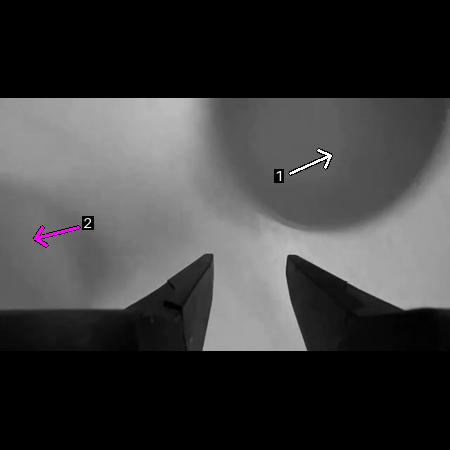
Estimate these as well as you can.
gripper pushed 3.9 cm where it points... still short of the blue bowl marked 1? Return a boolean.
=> True
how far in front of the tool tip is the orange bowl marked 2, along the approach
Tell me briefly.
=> 6.6 cm more.
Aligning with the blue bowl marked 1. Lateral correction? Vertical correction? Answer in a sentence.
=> Shift 7.0 cm to the right and 4.5 cm up.
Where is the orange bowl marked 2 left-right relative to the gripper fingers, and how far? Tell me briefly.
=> Just about 16.1 cm to the left.
